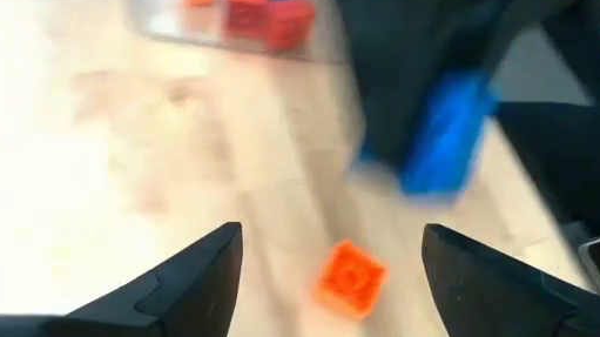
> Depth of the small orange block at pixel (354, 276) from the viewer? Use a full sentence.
The small orange block at pixel (354, 276) is at a depth of 8.4 inches.
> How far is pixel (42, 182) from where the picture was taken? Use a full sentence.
In this image, the depth of pixel (42, 182) is roughly 8.6 inches.
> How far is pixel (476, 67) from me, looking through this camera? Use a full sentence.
The range from the camera to pixel (476, 67) is 4.5 inches.
